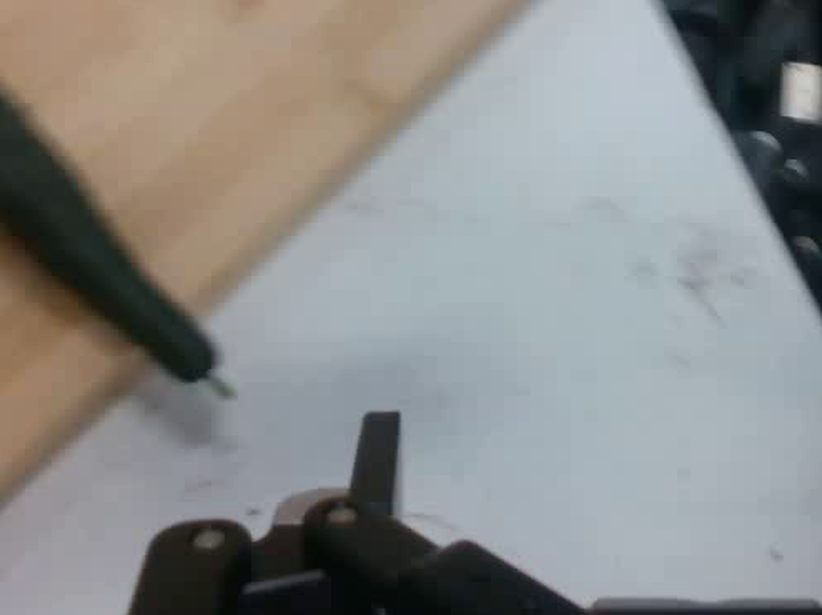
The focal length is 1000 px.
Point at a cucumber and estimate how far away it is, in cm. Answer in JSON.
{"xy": [37, 203], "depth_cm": 35.7}
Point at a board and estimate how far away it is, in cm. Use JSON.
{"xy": [252, 45], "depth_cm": 40.1}
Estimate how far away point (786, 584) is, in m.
0.357
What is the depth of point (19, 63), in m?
0.398
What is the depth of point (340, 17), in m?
0.406
